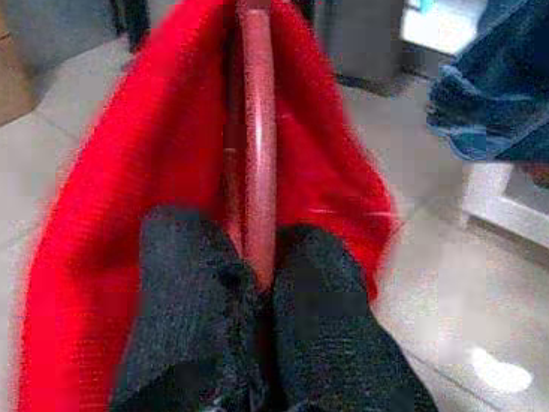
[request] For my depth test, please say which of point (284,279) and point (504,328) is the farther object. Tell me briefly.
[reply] Point (504,328), by depth.
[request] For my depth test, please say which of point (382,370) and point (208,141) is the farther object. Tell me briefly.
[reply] Point (208,141), by depth.
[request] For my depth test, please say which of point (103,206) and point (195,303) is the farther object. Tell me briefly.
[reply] Point (103,206), by depth.
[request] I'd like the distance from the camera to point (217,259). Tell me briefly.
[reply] 7.9 centimeters.
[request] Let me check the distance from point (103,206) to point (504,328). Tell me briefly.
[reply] Straight line: 95.7 centimeters.
